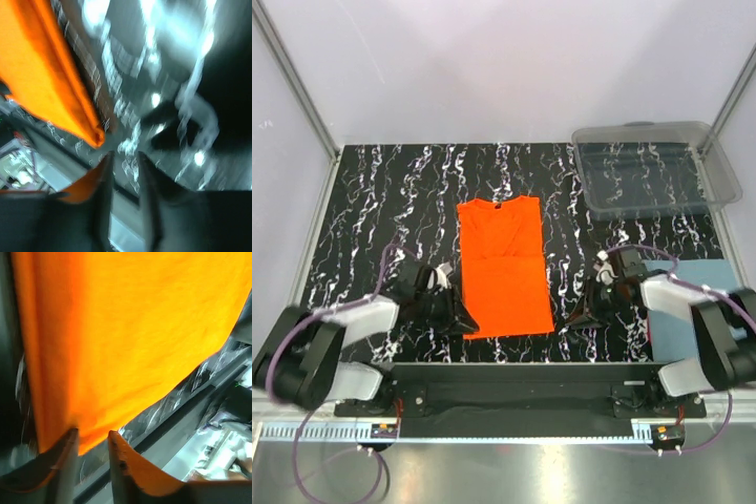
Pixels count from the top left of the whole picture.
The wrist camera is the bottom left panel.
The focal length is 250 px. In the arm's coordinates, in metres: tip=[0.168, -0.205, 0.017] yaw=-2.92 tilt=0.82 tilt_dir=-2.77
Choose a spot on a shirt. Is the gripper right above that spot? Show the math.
Shirt: at (132, 329)
Where the gripper would land: (86, 431)
Offset right in the image ≈ 0.028 m
Offset up in the image ≈ 0.058 m
Image right, in the arm's axes = (cos(yaw), sin(yaw)) = (cos(-2.92), sin(-2.92)) = (-0.976, -0.220)
Image up, in the arm's axes = (-sin(yaw), cos(yaw)) = (0.220, -0.976)
Move = offset right · image right + offset up · image up = 0.028 · (-0.976, -0.220) + 0.058 · (0.220, -0.976) = (-0.015, -0.063) m
Target = tip + move = (0.168, -0.205) + (-0.015, -0.063) = (0.153, -0.268) m
Length of the move = √((-0.015)² + (-0.063)²) = 0.065 m
Lined up (within 0.02 m)? 0.065 ≥ 0.02, so no
